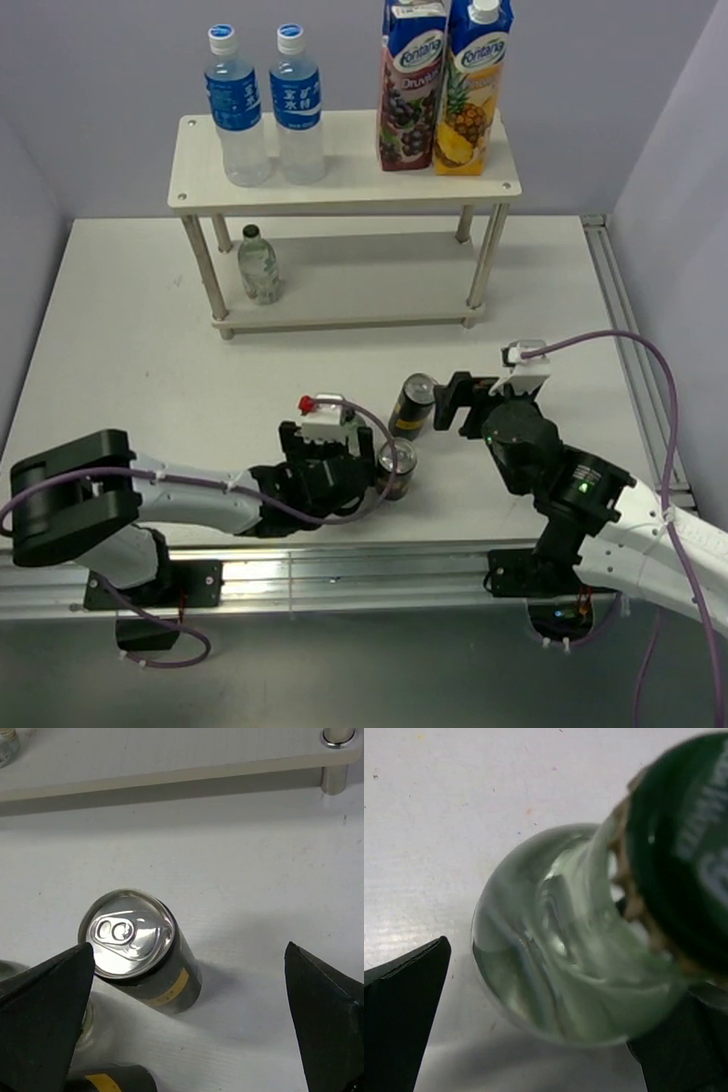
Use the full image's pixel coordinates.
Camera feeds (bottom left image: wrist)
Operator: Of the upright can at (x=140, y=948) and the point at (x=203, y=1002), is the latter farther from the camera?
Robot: yes
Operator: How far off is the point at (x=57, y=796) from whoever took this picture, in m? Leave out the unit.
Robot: 0.488
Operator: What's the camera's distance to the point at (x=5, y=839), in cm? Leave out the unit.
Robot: 48.6
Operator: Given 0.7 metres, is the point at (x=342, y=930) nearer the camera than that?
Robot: yes
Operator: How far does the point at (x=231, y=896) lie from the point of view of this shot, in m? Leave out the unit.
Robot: 0.357
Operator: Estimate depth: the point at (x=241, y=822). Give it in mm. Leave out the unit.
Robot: 387
